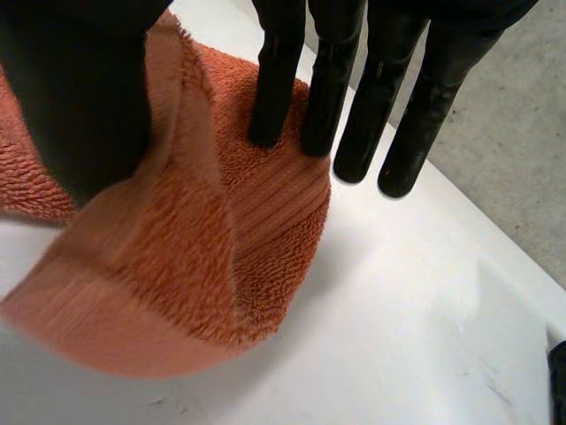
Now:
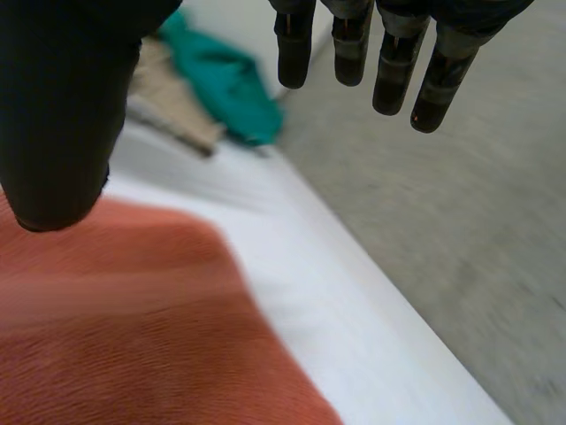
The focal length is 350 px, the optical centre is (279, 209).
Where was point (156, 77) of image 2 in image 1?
out of view
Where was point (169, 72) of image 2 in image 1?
out of view
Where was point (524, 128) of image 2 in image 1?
out of view
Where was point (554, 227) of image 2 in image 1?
out of view
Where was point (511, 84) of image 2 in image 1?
out of view
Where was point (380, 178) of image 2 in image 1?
out of view
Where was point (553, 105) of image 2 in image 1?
out of view
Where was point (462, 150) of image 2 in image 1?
out of view
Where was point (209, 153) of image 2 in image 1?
out of view
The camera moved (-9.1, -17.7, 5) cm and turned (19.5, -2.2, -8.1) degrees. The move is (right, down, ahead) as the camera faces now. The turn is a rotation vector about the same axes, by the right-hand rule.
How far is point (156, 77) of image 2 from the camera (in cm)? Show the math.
Same point in image 1: out of view, so can't triangulate
Estimated depth ≈ 47.6 cm
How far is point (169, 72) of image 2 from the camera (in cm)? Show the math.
Same point in image 1: out of view, so can't triangulate
Estimated depth ≈ 52.2 cm
